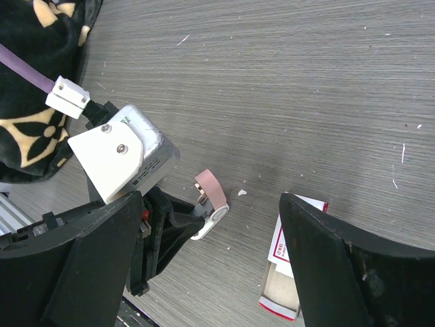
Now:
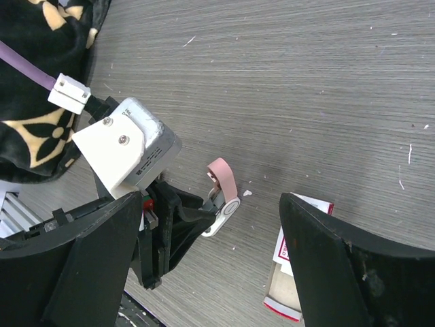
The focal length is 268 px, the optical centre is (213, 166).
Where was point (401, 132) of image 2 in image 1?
[394, 132]
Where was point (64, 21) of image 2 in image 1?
[55, 18]
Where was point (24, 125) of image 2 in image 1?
[14, 124]
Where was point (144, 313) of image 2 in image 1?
[138, 314]
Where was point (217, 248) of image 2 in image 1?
[211, 248]
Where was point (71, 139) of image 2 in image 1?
[63, 139]
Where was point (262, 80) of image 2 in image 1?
[257, 79]
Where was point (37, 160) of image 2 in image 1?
[28, 159]
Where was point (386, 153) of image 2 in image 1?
[380, 153]
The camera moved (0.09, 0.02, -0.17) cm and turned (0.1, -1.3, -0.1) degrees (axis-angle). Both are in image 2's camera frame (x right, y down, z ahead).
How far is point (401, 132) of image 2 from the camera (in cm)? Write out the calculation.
Same point in image 1: (394, 132)
Lens distortion: small
With the camera's turn undone = (394, 132) rotated by (-0.1, 1.3, 0.1) degrees = (403, 132)
Parallax in x = 403 - 401 = 2 px, too small to triangulate
Depth by eye ~ 22.5 cm
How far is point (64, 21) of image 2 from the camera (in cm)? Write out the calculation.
Same point in image 1: (55, 18)
Lens distortion: small
With the camera's turn undone = (55, 18) rotated by (-0.1, 1.3, 0.1) degrees = (63, 20)
Parallax in x = 63 - 64 = -1 px, too small to triangulate
Depth by eye ~ 51.0 cm
